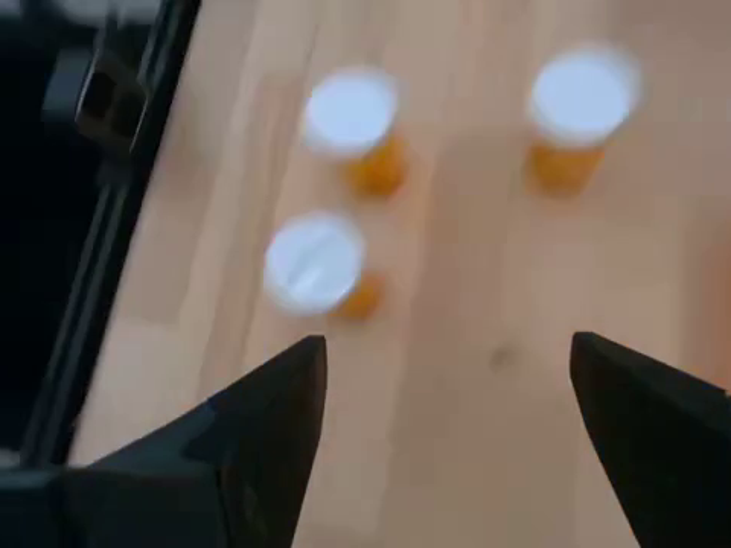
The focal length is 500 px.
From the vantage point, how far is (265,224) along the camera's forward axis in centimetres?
30.7

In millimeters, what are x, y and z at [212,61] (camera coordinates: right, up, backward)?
(-105, 147, -351)

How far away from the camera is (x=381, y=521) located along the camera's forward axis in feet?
0.813

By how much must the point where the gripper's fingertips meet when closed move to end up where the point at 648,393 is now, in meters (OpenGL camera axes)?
(0.025, 0.000, 0.033)

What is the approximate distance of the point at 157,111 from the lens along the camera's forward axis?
1.122 feet

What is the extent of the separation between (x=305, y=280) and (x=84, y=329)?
0.162 meters

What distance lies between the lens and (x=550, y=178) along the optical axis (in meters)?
0.269

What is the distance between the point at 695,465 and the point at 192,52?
15.03 inches

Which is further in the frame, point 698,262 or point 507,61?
point 507,61

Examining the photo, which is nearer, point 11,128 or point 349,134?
point 349,134

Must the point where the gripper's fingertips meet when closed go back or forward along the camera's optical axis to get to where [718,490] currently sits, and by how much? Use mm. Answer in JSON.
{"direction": "back", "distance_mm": 47}

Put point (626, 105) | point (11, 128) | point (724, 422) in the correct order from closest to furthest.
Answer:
point (724, 422) → point (626, 105) → point (11, 128)

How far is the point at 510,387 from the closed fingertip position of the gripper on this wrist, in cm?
16.1

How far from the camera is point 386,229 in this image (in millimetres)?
290

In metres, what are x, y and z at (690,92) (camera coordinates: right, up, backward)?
(0.195, 0.109, -0.279)

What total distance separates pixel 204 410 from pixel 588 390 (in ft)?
0.231

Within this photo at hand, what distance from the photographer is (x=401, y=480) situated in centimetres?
25.1

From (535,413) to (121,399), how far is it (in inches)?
9.13

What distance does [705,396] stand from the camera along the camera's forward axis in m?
0.070

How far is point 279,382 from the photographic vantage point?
0.080 meters

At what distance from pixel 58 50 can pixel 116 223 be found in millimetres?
147

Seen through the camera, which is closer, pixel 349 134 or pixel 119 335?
pixel 349 134

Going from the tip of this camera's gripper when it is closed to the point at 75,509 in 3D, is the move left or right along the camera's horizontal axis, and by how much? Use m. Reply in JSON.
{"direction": "left", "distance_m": 0.041}

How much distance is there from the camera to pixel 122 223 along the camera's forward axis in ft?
1.059

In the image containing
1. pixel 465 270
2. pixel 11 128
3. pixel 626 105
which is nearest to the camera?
pixel 626 105

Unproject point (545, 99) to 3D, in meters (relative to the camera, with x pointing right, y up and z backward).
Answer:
(0.083, 0.081, -0.222)

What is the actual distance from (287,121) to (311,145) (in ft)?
0.086
